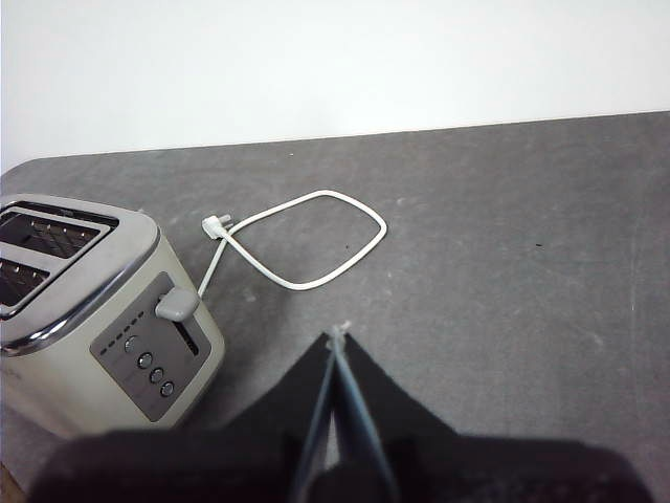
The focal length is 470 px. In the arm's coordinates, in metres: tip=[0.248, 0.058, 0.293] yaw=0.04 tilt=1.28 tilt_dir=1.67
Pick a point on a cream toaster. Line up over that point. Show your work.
Cream toaster: pixel (93, 315)
Spot straight below the gripper: below the image
Error right in the image ≈ -0.201 m
Error up in the image ≈ 0.148 m
Image right, in the arm's axes = (cos(yaw), sin(yaw)) = (cos(0.04), sin(0.04)) = (0.999, 0.040)
Image up, in the arm's axes = (-sin(yaw), cos(yaw)) = (-0.040, 0.999)
Move = error right × image right + error up × image up = -0.201 × (0.999, 0.040) + 0.148 × (-0.040, 0.999) = (-0.207, 0.140) m
Target = tip + move = (0.248, 0.058) + (-0.207, 0.140) = (0.041, 0.198) m
Distance to move = √((-0.207)² + 0.140²) = 0.250 m
Lined up already (within 0.02 m)? 0.250 ≥ 0.02, so no
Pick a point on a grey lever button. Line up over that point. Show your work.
Grey lever button: pixel (178, 304)
Spot straight below the gripper: below the image
Error right in the image ≈ -0.160 m
Error up in the image ≈ 0.185 m
Image right, in the arm's axes = (cos(yaw), sin(yaw)) = (cos(0.04), sin(0.04)) = (0.999, 0.040)
Image up, in the arm's axes = (-sin(yaw), cos(yaw)) = (-0.040, 0.999)
Move = error right × image right + error up × image up = -0.160 × (0.999, 0.040) + 0.185 × (-0.040, 0.999) = (-0.167, 0.178) m
Target = tip + move = (0.248, 0.058) + (-0.167, 0.178) = (0.081, 0.236) m
Distance to move = √((-0.167)² + 0.178²) = 0.244 m
Lined up already (within 0.02 m)? 0.244 ≥ 0.02, so no
